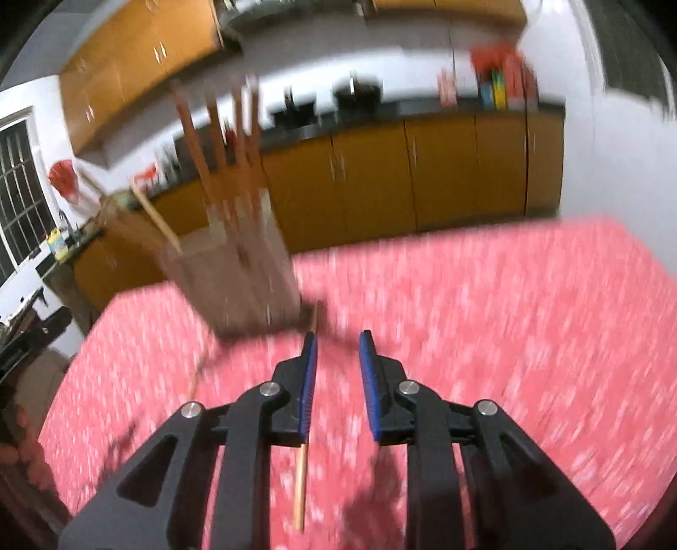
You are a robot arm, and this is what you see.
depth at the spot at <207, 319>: 11 inches.
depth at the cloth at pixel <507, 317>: 9 inches.
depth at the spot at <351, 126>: 45 inches.
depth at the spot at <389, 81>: 55 inches.
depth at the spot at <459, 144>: 46 inches.
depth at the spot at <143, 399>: 10 inches.
